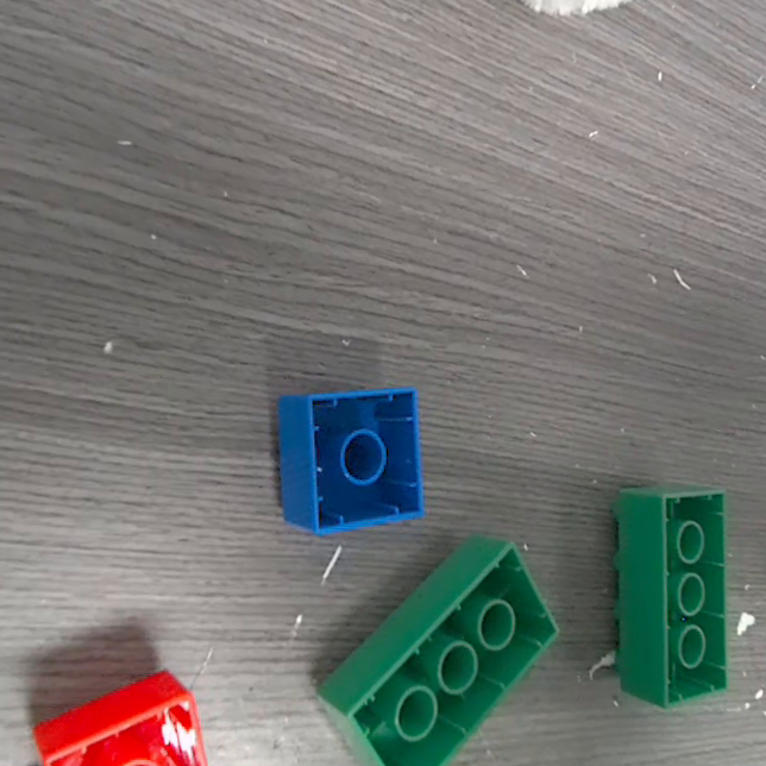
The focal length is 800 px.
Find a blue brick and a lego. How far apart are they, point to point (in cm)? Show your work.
Blue brick: pixel (344, 437), depth ≈ 19.7 cm
Lego: pixel (415, 690), depth ≈ 21.1 cm
Offset in the image plane ≈ 6.6 cm
Depth offset = 21.1 - 19.7 = 1.4 cm
Straight-line distance = sqrt(offset in the image plane^2 + depth offset^2) = sqrt(6.6^2 + 1.4^2) = 6.7 cm
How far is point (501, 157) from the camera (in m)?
0.251
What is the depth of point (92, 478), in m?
0.187
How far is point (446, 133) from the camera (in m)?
0.241
